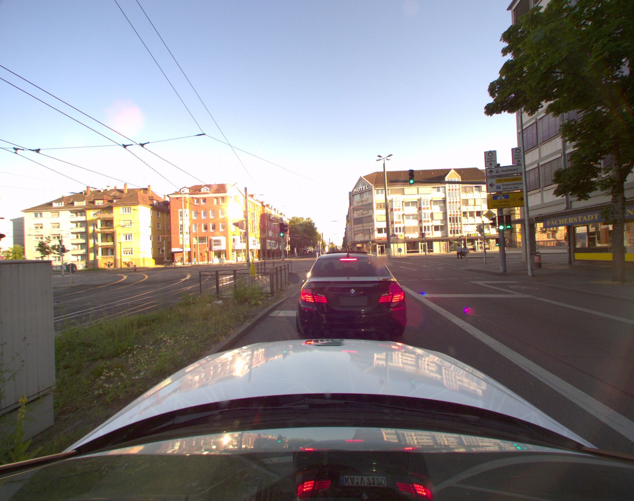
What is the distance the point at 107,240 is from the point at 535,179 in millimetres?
80599

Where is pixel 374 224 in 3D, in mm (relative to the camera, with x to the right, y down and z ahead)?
(12591, -5816, 55964)

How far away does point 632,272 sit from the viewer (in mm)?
9996

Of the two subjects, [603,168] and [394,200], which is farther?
[394,200]

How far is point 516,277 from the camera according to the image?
11183mm

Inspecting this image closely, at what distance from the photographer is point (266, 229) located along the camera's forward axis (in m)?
76.6

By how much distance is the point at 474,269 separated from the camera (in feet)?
50.3

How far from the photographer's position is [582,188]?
10.9m

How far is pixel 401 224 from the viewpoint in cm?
5595

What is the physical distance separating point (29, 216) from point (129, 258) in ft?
95.5

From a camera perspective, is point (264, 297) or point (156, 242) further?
point (156, 242)

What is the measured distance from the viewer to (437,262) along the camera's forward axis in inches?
875

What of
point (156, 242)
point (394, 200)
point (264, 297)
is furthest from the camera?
point (156, 242)

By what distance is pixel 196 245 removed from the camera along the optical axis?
190ft

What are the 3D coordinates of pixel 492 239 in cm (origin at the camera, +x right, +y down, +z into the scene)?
(4032, -217, 5593)

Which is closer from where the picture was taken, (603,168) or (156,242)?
(603,168)

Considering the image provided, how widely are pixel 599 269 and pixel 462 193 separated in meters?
50.3

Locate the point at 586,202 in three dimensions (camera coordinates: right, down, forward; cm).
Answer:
(1496, -261, 1338)

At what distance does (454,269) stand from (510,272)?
3.34 m

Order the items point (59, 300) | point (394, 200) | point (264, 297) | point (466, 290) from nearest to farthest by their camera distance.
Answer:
point (59, 300), point (264, 297), point (466, 290), point (394, 200)

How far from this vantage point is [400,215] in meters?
58.9

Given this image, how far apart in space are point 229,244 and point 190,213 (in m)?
12.1

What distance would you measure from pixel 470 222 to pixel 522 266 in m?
47.5
